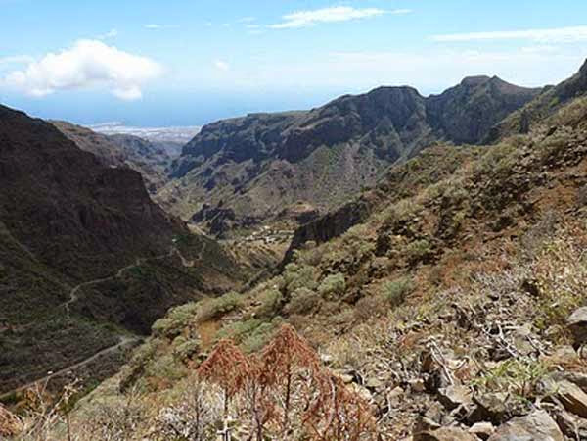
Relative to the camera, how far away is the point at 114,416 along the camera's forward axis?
4.63 m

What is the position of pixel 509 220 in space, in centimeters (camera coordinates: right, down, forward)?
(505, 1, 1171)

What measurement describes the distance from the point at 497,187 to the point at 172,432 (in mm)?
11941

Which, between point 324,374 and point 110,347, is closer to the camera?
point 324,374

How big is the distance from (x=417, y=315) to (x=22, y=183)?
7898 centimetres

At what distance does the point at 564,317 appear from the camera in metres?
4.18

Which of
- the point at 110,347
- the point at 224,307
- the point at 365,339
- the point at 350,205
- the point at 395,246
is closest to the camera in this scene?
the point at 365,339

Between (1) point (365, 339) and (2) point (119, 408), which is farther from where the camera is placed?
(1) point (365, 339)

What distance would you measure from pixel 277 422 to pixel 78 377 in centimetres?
197

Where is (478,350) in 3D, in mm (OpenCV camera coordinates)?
(1596, 1116, 4305)

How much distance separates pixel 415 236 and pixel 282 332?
11559 millimetres

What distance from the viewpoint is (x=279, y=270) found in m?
31.8

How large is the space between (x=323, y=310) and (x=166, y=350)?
5.78 meters

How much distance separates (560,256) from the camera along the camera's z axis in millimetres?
5277

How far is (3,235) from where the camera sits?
58875 mm

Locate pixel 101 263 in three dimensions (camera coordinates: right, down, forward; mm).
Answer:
(-26936, 5963, 70062)

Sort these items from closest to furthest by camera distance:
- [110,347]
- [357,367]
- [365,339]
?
[357,367] → [365,339] → [110,347]

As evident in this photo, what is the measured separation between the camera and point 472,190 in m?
14.7

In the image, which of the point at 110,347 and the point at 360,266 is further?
the point at 110,347

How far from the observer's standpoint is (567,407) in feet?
8.99

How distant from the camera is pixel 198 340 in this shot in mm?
14000

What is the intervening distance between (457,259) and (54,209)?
71.4 m

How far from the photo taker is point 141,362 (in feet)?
50.2
